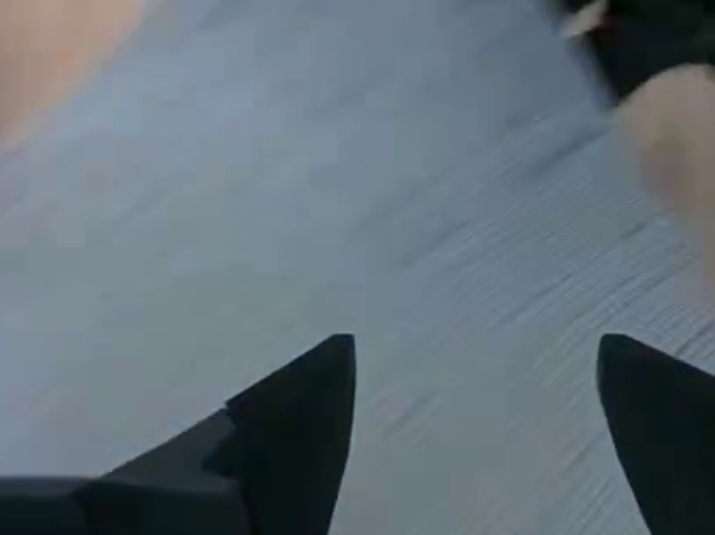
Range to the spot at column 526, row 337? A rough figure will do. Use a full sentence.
Relative to the camera, the spot at column 526, row 337 sits at a depth of 22cm.
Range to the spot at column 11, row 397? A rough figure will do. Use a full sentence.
Relative to the camera, the spot at column 11, row 397 sits at a depth of 22cm.
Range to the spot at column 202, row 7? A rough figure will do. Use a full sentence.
Relative to the camera, the spot at column 202, row 7 sits at a depth of 27cm.
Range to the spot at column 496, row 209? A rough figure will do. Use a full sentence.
Relative to the camera, the spot at column 496, row 209 sits at a depth of 24cm.
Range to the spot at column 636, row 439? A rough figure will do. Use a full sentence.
Relative to the camera, the spot at column 636, row 439 sits at a depth of 8cm.
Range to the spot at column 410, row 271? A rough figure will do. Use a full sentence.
Relative to the camera, the spot at column 410, row 271 sits at a depth of 23cm.
